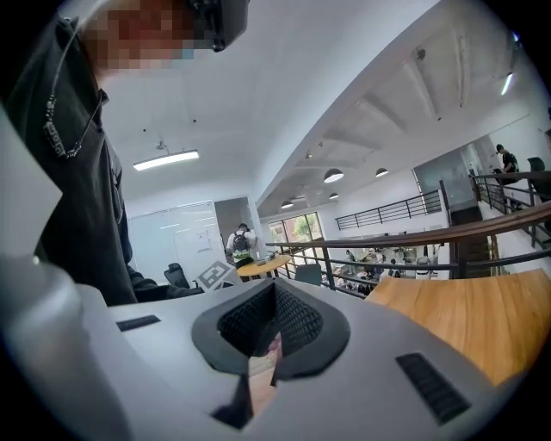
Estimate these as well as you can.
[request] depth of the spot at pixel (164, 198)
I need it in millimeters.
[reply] approx. 2643 mm
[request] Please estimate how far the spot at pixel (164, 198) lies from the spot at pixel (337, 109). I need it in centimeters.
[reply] approx. 377.8 cm
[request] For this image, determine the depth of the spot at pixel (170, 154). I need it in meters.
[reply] approx. 1.708 m
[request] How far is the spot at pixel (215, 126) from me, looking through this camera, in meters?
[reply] approx. 2.321 m
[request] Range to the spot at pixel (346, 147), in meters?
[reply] approx. 4.163 m
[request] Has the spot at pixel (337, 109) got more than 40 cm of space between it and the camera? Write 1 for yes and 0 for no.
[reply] 1
